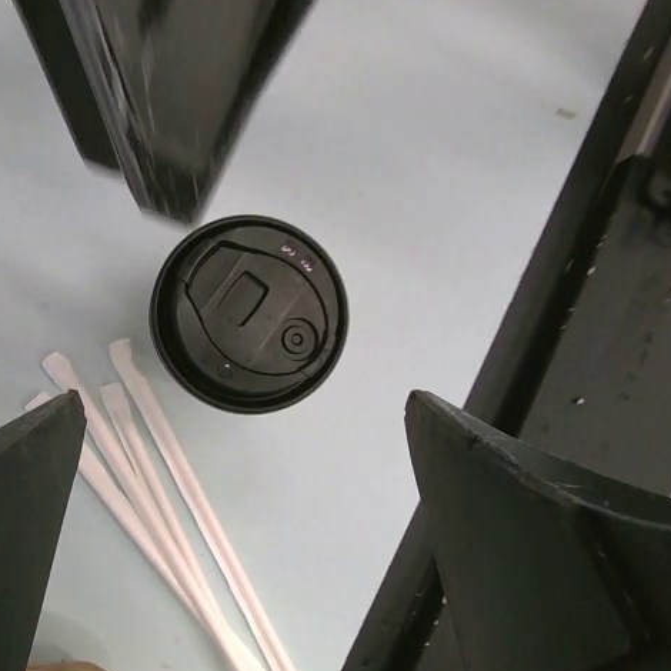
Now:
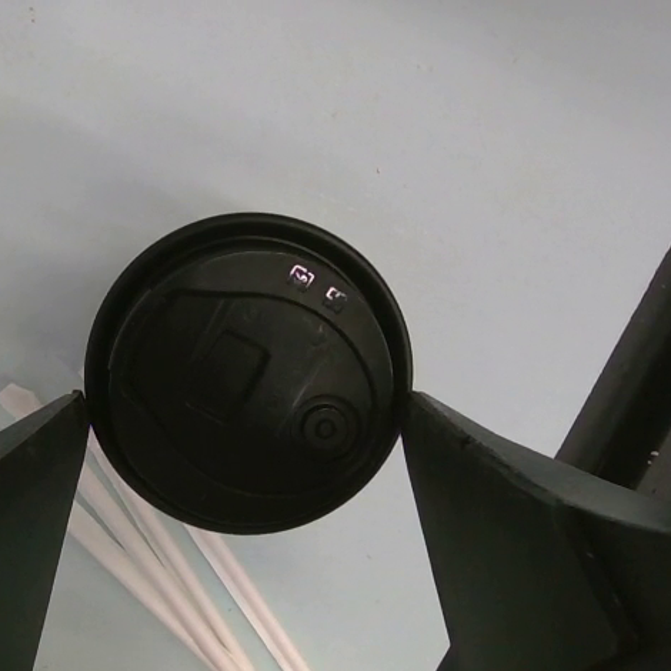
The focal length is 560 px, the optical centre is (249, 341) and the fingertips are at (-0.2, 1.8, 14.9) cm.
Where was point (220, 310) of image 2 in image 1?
[243, 258]
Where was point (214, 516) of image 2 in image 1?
[228, 390]
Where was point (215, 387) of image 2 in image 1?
[233, 305]
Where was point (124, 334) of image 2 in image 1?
[190, 261]
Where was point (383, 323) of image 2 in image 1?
[333, 280]
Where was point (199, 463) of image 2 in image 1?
[220, 352]
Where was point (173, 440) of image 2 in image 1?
[205, 335]
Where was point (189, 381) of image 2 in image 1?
[218, 300]
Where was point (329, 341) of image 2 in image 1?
[303, 286]
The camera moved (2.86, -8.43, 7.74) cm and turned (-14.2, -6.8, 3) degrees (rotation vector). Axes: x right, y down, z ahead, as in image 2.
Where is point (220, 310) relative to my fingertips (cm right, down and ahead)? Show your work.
Match in image 1: (243, 258)
Lens distortion: small
Without the rotation = (243, 258) rotated by (14.2, 6.8, -3) degrees = (303, 105)
Disparity in y = 105 - 310 = -205 px
Pixels from centre = 105 - 341 = -236 px
Depth = (focal length · move down - pixels from centre · move ahead) / disparity = (560 · (-8.43) - (-236) · 7.74) / (-205) = (-4720.8 - (-1826.64)) / (-205) = -2894.16 / (-205) = 14.1 cm
Right of the camera = (x - centre x) · depth / focal length = (220 - 249) · 14.1 / 560 = -0.7 cm
Down from the camera = (y - centre y) · depth / focal length = (310 - 341) · 14.1 / 560 = -0.8 cm
Offset = (right, down, depth) - fingertips = (-0.7, -0.8, 14.1) - (-0.2, 1.8, 14.9) = (-0.5, -2.6, -0.8) cm
Between the fingers? no
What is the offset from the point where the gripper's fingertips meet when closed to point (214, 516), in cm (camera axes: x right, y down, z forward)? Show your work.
Match in image 1: (228, 390)
Lens distortion: small
Without the rotation = (228, 390) rotated by (14.2, 6.8, -3) degrees = (294, 249)
Disparity in y = 249 - 516 = -267 px
Pixels from centre = 249 - 341 = -92 px
Depth = (focal length · move down - pixels from centre · move ahead) / disparity = (560 · (-8.43) - (-92) · 7.74) / (-267) = (-4720.8 - (-712.08)) / (-267) = -4008.72 / (-267) = 15.0 cm
Right of the camera = (x - centre x) · depth / focal length = (214 - 249) · 15.0 / 560 = -0.9 cm
Down from the camera = (y - centre y) · depth / focal length = (516 - 341) · 15.0 / 560 = 4.7 cm
Offset = (right, down, depth) - fingertips = (-0.9, 4.7, 15.0) - (-0.2, 1.8, 14.9) = (-0.7, 2.9, 0.1) cm
Between the fingers? no
